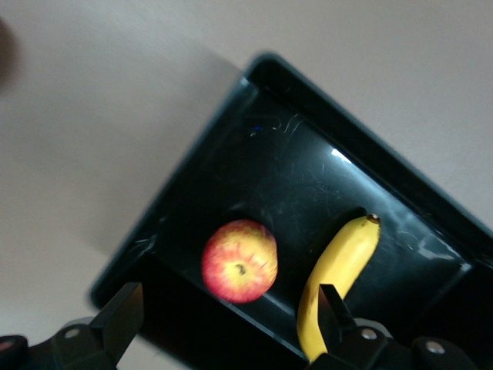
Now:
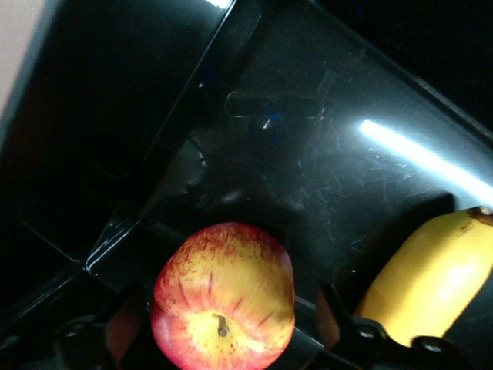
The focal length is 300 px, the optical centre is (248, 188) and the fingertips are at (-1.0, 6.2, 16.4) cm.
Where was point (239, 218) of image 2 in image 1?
[245, 218]
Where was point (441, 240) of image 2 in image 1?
[352, 230]
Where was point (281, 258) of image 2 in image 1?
[271, 238]
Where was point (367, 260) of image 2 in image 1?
[318, 243]
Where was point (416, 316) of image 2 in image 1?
[339, 269]
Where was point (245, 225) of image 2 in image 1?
[251, 221]
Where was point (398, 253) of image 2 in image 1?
[334, 238]
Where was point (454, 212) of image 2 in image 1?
[361, 216]
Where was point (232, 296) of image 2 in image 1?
[248, 253]
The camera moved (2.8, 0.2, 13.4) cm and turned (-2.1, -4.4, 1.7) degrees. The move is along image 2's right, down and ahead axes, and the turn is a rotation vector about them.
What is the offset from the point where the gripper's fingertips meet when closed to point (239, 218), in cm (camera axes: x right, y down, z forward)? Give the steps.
Match in image 1: (245, 218)
Lens distortion: small
With the camera's turn undone = (245, 218) rotated by (2.1, 4.4, -1.7) degrees = (269, 207)
Parallax in x = 269 − 239 = 30 px
Pixels from centre = 269 − 248 = 21 px
Depth = (focal length × move right − pixels from centre × move ahead) / parallax = (300 × 2.8 − 21 × 13.4) / 30 = (840 − 281.4) / 30 = 558.6 / 30 = 18.6 cm
Right of the camera = (x − centre x) × depth / focal length = (239 − 248) × 18.6 / 300 = -0.6 cm
Down from the camera = (y − centre y) × depth / focal length = (218 − 188) × 18.6 / 300 = 1.9 cm
Offset = (right, down, depth) − fingertips = (-0.6, 1.9, 18.6) − (-1.0, 6.2, 16.4) = (0.4, -4.3, 2.2) cm
Is that point where the fingertips would close? no
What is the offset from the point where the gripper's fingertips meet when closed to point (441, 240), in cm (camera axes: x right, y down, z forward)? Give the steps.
Match in image 1: (352, 230)
Lens distortion: small
With the camera's turn undone = (352, 230) rotated by (2.1, 4.4, -1.7) degrees = (379, 216)
Parallax in x = 379 − 441 = -62 px
Pixels from centre = 379 − 248 = 131 px
Depth = (focal length × move right − pixels from centre × move ahead) / parallax = (300 × 2.8 − 131 × 13.4) / (-62) = (840 − 1755.4) / (-62) = -915.4 / (-62) = 14.8 cm
Right of the camera = (x − centre x) × depth / focal length = (441 − 248) × 14.8 / 300 = 9.5 cm
Down from the camera = (y − centre y) × depth / focal length = (240 − 188) × 14.8 / 300 = 2.6 cm
Offset = (right, down, depth) − fingertips = (9.5, 2.6, 14.8) − (-1.0, 6.2, 16.4) = (10.5, -3.6, -1.6) cm
Is that point where the fingertips would close? no
